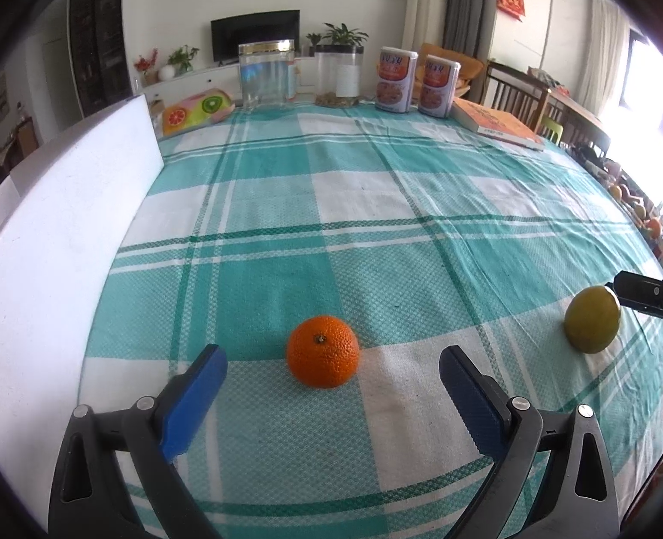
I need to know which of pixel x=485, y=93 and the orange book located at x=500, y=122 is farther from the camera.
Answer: pixel x=485, y=93
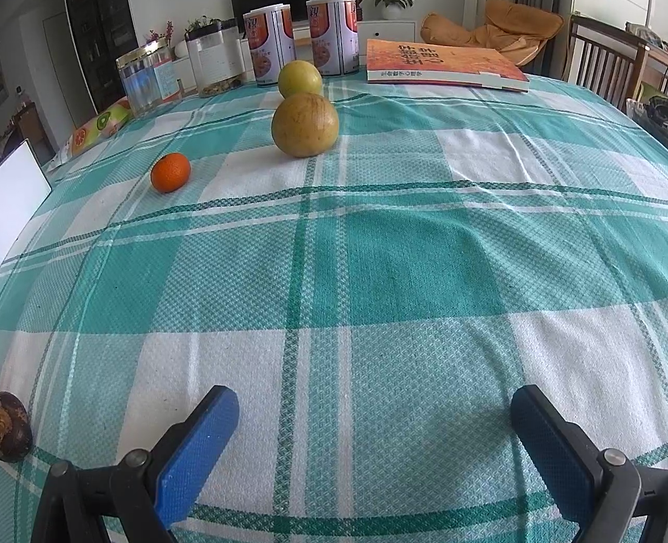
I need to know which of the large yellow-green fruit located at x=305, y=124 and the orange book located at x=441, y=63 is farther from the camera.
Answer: the orange book
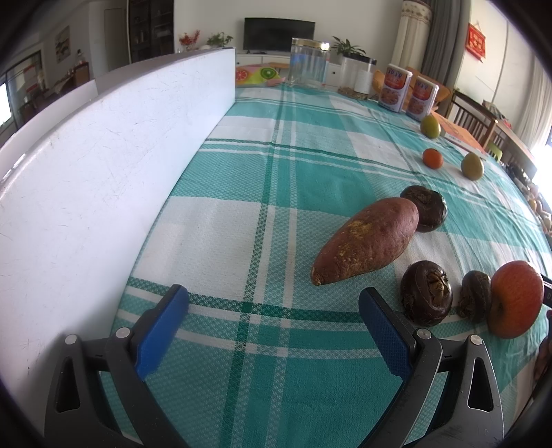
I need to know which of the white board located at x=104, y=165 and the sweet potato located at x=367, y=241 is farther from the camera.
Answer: the sweet potato
